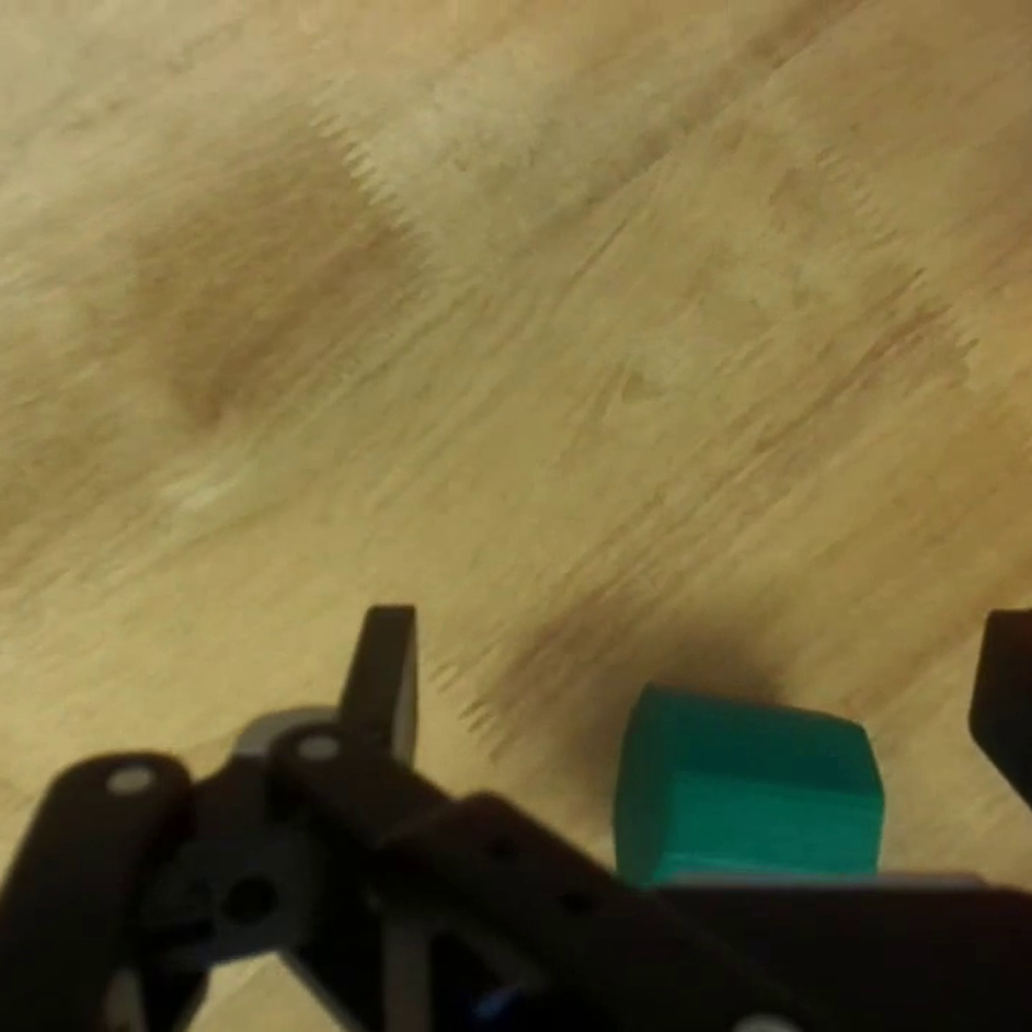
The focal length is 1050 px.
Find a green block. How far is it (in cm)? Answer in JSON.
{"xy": [746, 783], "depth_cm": 18.3}
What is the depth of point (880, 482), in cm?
22.2
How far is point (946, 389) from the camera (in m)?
0.224
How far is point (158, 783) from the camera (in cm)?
10.6
